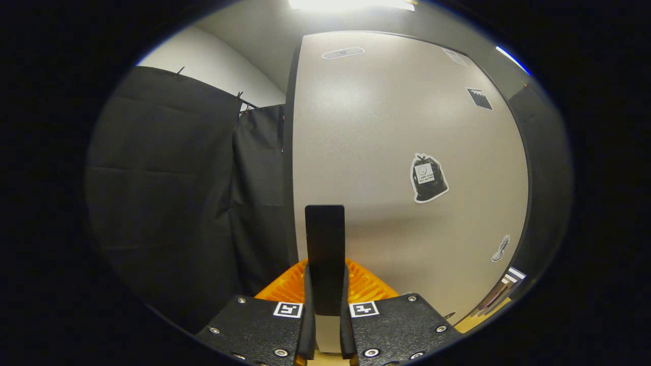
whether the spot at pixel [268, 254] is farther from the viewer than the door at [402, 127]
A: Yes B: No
A
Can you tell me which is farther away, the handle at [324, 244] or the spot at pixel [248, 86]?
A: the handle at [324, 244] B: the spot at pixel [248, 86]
B
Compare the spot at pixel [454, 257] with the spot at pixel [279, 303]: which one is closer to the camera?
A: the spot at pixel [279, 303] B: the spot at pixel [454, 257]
A
